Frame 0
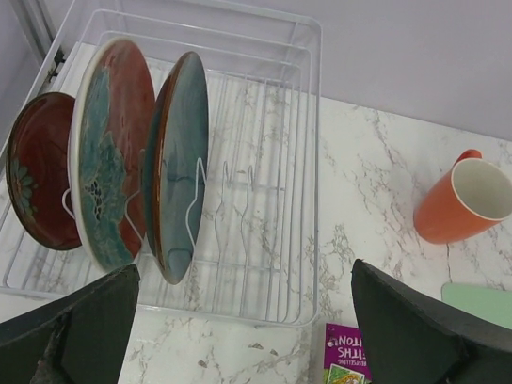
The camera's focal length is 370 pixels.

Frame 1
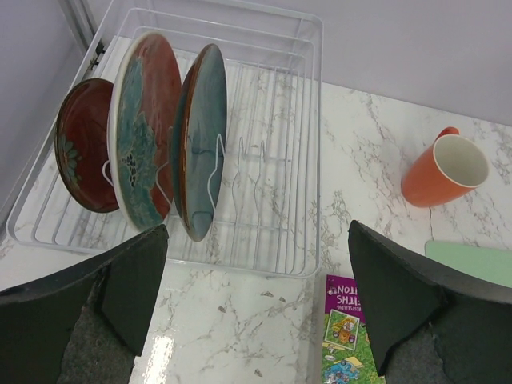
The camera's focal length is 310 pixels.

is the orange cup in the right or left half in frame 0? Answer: right
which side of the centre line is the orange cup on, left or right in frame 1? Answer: right
